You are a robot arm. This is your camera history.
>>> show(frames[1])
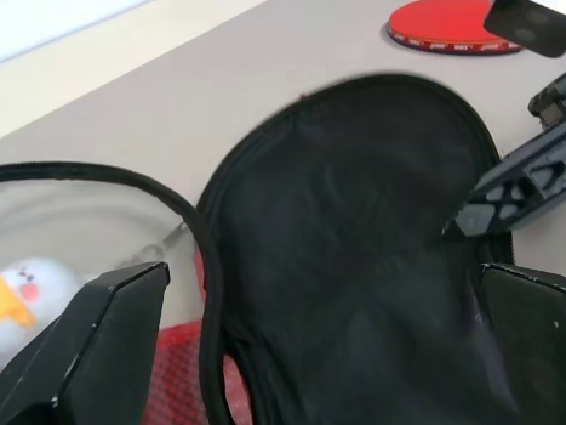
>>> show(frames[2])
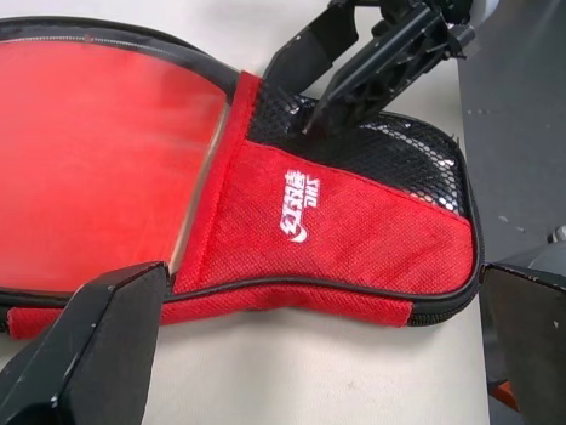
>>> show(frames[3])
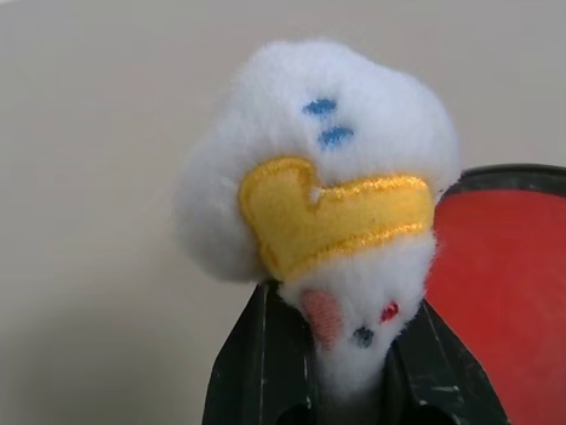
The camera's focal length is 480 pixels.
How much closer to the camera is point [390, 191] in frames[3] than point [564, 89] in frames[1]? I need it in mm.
140 mm
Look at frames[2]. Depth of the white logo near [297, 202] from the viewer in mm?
roughly 216 mm
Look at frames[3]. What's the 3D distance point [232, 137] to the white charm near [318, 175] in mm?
roughly 16 mm
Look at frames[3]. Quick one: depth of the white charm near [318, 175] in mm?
roughly 68 mm
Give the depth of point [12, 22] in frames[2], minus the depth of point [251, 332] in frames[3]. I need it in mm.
187 mm
